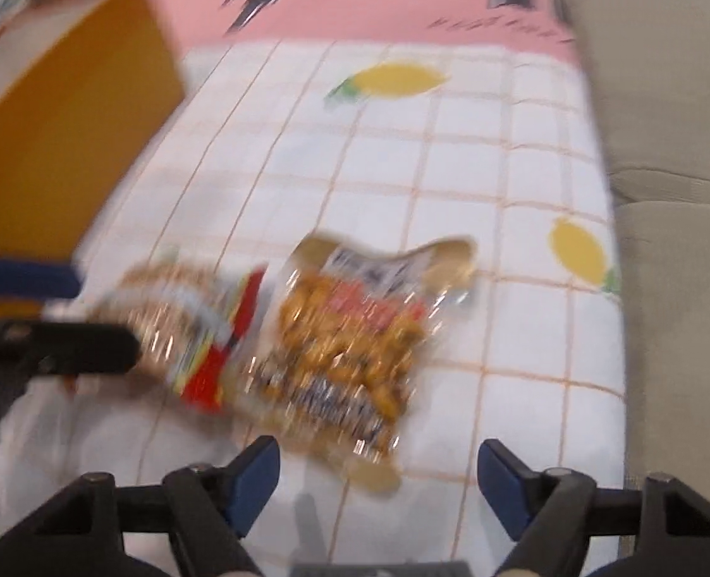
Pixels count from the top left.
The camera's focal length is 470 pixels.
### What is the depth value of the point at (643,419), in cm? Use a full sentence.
From where the picture was taken, the point at (643,419) is about 17.9 cm away.

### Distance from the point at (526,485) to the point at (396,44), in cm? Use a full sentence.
The direct distance between the point at (396,44) and the point at (526,485) works out to 34.6 cm.

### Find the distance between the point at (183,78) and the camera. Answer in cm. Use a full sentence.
The point at (183,78) has a depth from the camera of 33.3 cm.

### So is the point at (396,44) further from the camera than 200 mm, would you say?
Yes

